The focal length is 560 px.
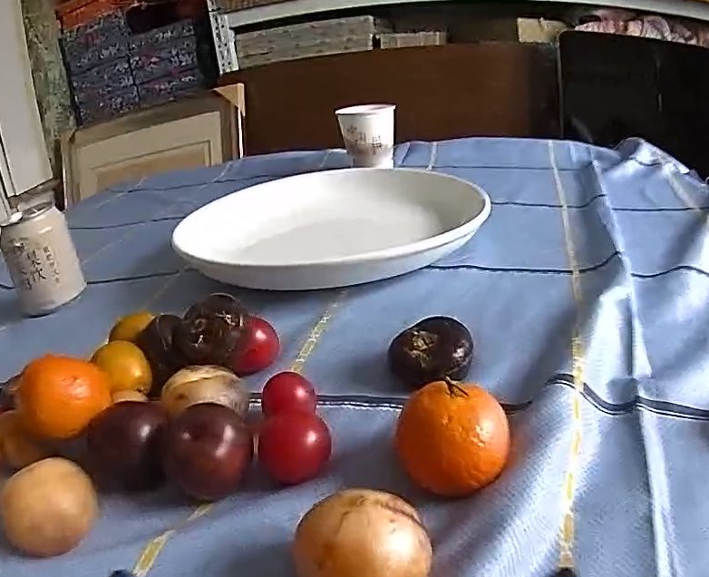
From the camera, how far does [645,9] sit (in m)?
1.220

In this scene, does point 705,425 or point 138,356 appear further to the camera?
point 138,356

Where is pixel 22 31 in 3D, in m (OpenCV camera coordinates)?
(-1.044, -0.917, 1.463)

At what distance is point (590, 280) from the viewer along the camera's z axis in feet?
1.181

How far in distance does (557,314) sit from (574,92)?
1.135m

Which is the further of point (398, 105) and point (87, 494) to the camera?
point (398, 105)

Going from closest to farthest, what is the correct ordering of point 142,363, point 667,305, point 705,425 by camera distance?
point 705,425 → point 142,363 → point 667,305

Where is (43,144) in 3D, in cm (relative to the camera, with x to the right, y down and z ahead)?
(-101.1, -53.7, 163.0)

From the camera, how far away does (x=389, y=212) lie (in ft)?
1.709

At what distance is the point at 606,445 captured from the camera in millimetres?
218

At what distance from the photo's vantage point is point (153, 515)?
20.8 cm

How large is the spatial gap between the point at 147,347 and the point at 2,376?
0.526ft

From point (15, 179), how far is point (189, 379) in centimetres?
166.7

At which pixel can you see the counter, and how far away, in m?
(704, 314), 0.310 m

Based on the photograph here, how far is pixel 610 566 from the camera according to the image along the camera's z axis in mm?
162

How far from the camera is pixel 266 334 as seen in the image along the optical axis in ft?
0.987

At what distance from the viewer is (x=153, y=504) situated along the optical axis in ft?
0.703

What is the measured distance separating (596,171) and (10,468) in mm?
625
